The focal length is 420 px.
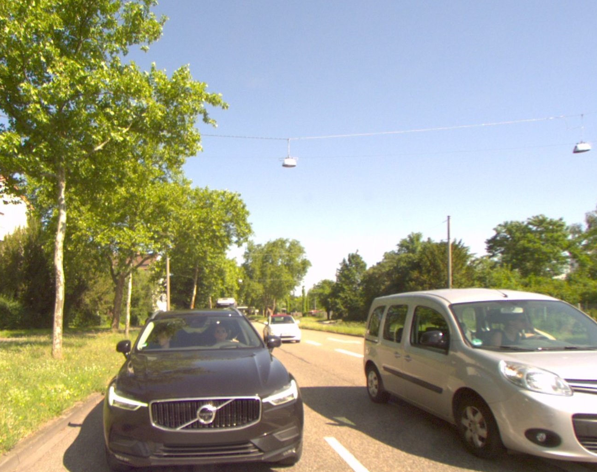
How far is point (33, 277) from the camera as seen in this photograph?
3149 cm

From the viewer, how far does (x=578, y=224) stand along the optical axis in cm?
6391

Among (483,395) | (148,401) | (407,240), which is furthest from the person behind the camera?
(407,240)

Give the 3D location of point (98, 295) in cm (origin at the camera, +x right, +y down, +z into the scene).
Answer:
(-2073, 570, 4012)

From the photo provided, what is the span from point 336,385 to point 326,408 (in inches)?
88.7

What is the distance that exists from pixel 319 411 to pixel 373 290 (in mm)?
52251

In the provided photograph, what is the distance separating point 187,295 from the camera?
47943 mm

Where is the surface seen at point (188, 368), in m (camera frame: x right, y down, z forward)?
(-1.17, 1.39, 4.21)

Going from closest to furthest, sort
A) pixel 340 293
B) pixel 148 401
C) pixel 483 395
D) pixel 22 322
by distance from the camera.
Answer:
1. pixel 148 401
2. pixel 483 395
3. pixel 22 322
4. pixel 340 293

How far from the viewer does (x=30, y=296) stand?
101ft

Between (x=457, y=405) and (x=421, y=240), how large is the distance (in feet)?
183

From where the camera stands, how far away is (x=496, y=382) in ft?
14.0

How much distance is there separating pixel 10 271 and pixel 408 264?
43.8 m

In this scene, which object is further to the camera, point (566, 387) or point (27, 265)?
point (27, 265)

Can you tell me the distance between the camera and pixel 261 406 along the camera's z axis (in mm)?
3432

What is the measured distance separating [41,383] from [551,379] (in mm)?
8666

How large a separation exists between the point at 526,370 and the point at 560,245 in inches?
2247

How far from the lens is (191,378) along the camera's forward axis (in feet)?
12.5

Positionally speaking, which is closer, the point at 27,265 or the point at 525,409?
the point at 525,409

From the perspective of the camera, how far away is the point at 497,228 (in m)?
59.8

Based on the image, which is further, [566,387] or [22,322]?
[22,322]

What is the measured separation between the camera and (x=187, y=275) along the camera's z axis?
154 feet

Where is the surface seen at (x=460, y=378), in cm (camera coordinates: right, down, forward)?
(164, 153, 476)
